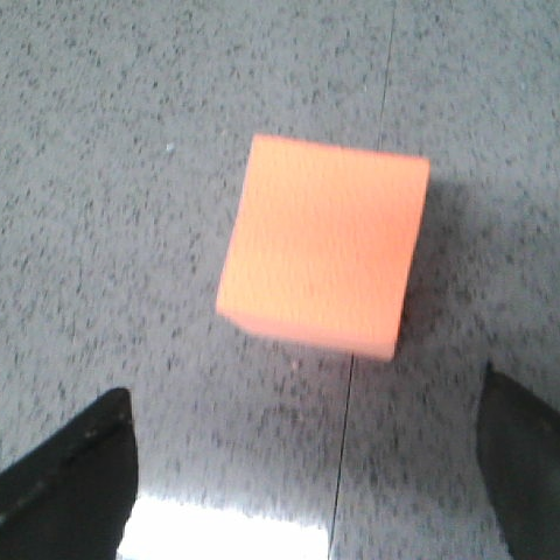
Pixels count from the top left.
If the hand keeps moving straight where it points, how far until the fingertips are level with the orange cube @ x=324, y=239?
Estimated 7.9 cm.

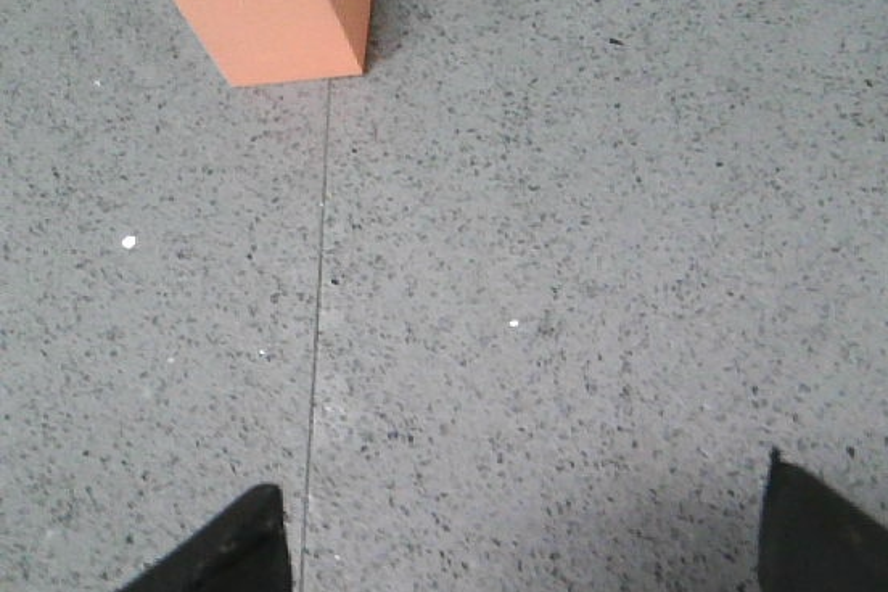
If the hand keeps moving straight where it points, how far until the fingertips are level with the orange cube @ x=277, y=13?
Estimated 23.5 cm.

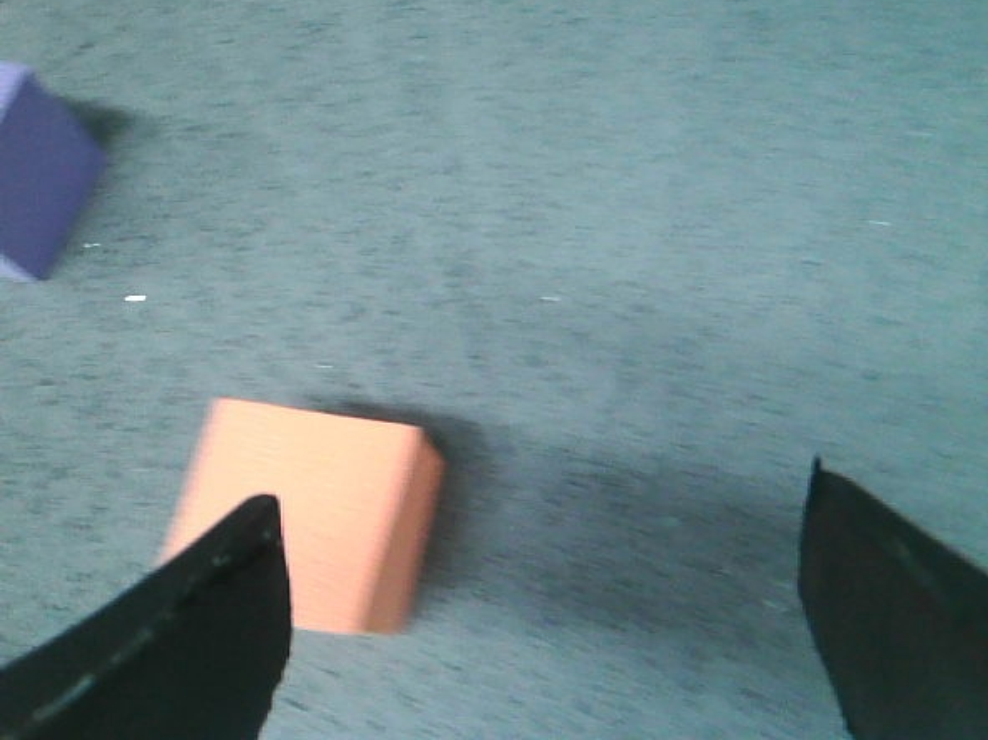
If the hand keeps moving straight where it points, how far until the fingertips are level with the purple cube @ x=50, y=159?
Estimated 20.8 cm.

